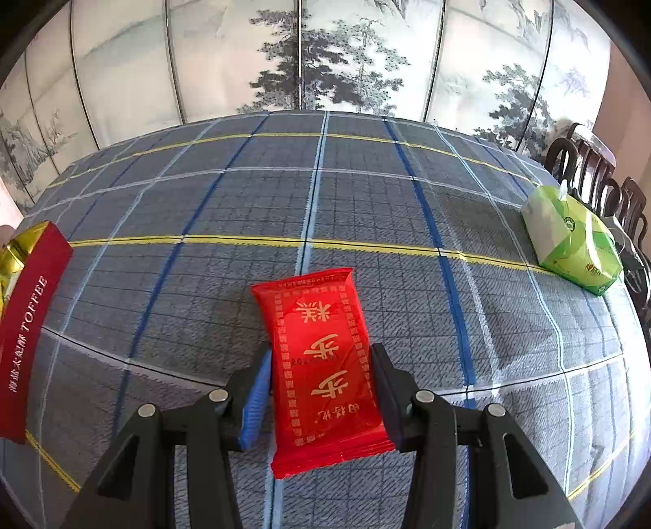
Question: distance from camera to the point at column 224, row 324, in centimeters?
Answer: ~14.0 cm

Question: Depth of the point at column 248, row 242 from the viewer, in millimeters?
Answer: ~179 mm

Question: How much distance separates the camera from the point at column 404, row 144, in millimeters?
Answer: ~302 mm

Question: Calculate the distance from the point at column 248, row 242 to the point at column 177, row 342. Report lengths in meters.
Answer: ~0.088 m

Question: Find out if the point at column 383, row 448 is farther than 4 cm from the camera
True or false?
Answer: true

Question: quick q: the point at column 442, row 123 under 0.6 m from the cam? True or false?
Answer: false

